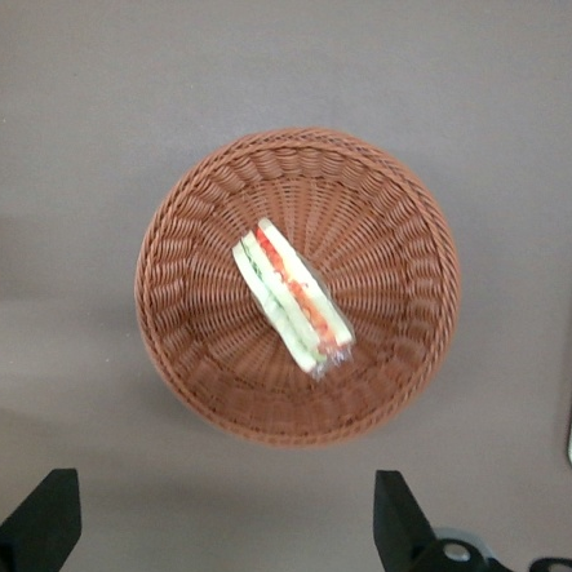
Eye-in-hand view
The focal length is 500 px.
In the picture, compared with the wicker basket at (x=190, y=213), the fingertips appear lower.
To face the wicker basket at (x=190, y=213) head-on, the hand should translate 2.3 inches left and 3.8 inches up.
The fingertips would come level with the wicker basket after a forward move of 12.5 inches.
